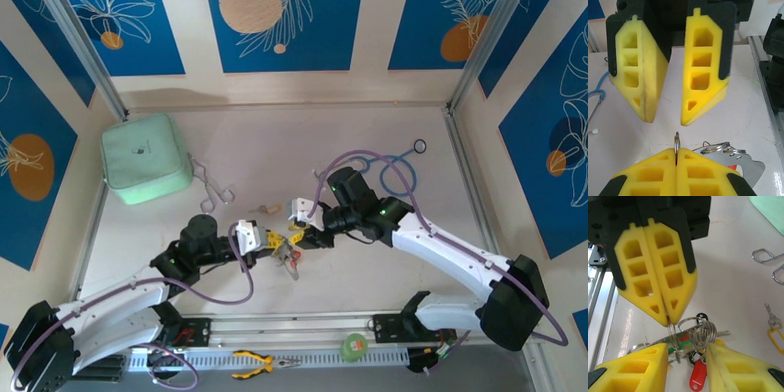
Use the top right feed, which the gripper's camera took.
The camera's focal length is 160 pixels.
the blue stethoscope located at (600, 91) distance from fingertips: 45 cm
